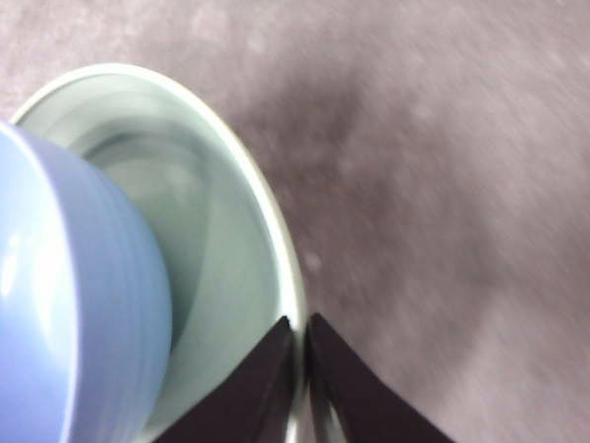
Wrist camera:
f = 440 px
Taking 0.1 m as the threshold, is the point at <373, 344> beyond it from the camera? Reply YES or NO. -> YES.
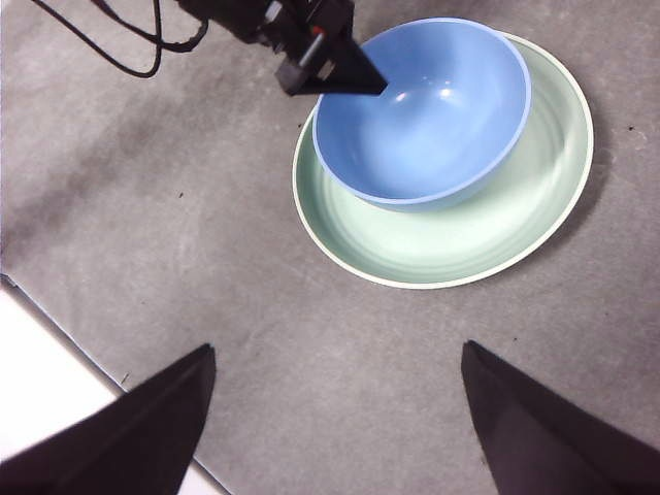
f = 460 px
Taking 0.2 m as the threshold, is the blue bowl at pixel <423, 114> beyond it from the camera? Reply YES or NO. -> YES.
